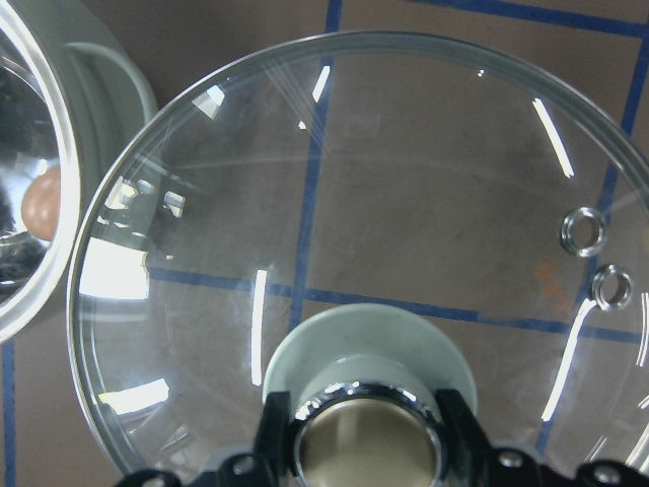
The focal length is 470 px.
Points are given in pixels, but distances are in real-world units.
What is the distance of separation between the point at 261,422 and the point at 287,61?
0.338 feet

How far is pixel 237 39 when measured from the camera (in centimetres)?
34.7

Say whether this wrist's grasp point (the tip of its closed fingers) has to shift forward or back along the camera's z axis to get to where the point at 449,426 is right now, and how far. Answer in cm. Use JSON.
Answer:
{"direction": "back", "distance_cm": 2.5}

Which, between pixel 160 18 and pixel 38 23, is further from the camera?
pixel 160 18

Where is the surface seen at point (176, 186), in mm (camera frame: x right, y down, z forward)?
(-50, -18, 154)

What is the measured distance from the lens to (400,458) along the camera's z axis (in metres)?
0.129

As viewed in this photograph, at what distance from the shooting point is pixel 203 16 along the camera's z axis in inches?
13.54

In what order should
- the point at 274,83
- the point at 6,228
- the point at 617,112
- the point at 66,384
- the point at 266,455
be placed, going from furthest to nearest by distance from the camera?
the point at 66,384 > the point at 617,112 > the point at 6,228 > the point at 274,83 > the point at 266,455

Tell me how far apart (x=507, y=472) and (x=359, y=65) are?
4.34 inches

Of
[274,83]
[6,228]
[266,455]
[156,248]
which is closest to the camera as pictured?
[266,455]

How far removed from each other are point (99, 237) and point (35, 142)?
19.4cm

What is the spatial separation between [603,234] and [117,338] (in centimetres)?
18.4

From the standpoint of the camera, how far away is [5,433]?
42.2 cm

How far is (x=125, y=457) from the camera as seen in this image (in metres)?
0.206

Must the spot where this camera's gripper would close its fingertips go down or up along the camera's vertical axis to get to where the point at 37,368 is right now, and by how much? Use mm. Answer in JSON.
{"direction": "down", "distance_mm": 52}

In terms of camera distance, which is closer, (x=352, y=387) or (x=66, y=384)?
(x=352, y=387)

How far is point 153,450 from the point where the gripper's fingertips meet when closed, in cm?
11.5

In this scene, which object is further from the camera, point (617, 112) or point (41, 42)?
point (617, 112)

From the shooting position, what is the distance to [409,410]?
13.1 cm

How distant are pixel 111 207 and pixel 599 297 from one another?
195 millimetres

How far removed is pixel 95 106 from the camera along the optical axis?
0.245 m

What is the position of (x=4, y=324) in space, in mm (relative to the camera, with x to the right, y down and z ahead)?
(-181, 47, 259)

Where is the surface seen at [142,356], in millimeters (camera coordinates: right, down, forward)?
(-74, 46, 184)

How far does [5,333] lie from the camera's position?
26.4cm

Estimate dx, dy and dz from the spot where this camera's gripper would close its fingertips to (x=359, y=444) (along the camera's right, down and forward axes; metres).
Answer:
(-0.003, -0.003, -0.029)

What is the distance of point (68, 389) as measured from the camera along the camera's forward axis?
1.350ft

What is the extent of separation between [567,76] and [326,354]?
313mm
